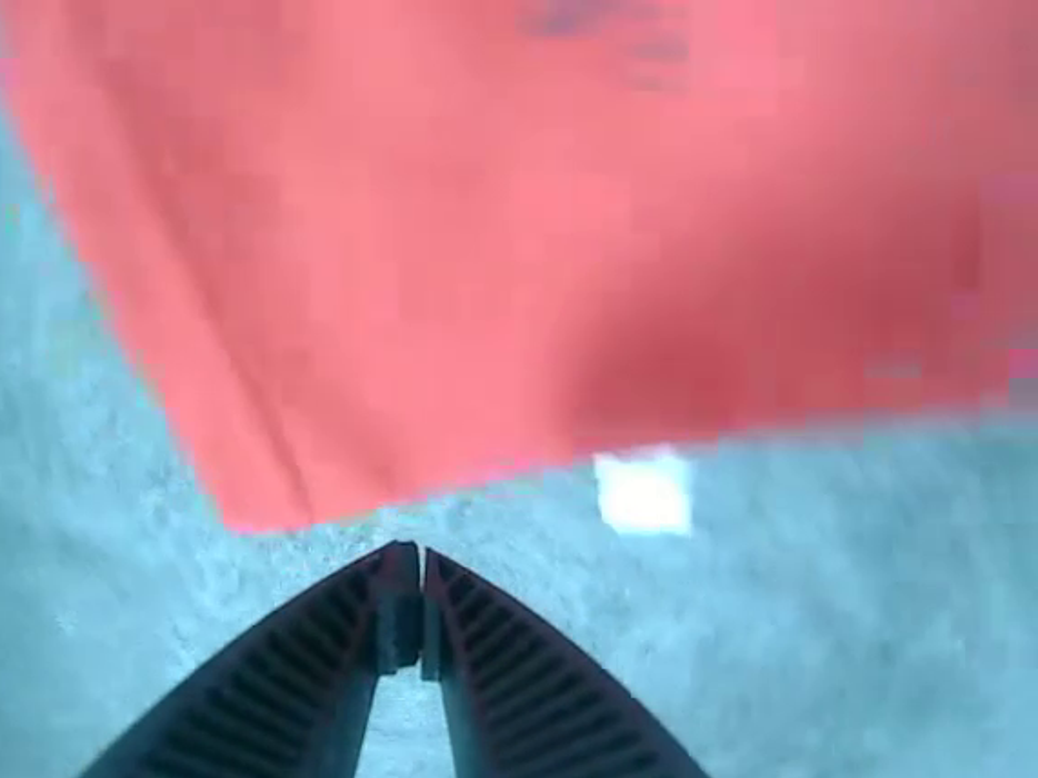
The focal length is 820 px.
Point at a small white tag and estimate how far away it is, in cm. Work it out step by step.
Pixel: (642, 493)
Endpoints: (597, 491), (691, 491)
Size in pixels = 691 - 597 = 94 px
Physical size: about 2.2 cm
Distance = focal length * physical size / size in pixels = 820 * 2.2 / 94 = 19.2 cm
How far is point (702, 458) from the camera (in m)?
0.18
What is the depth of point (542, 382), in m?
0.18
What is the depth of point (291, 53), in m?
0.14
